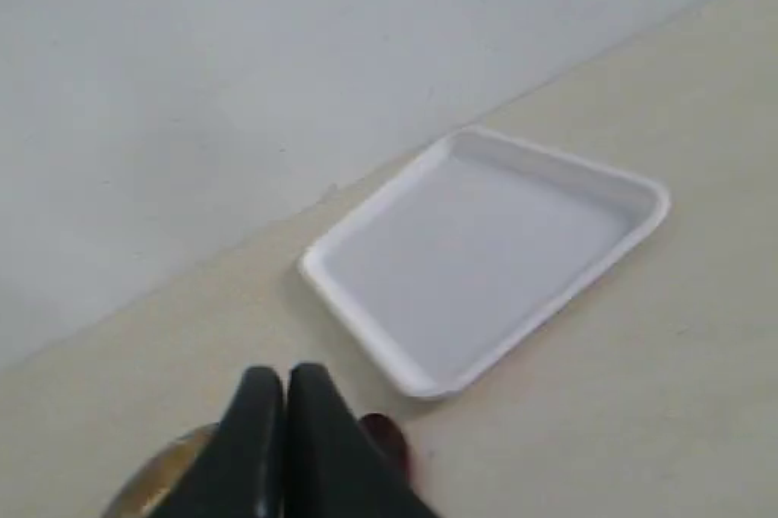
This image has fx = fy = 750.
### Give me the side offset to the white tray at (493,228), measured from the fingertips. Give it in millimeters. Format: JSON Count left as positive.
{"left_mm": -150}

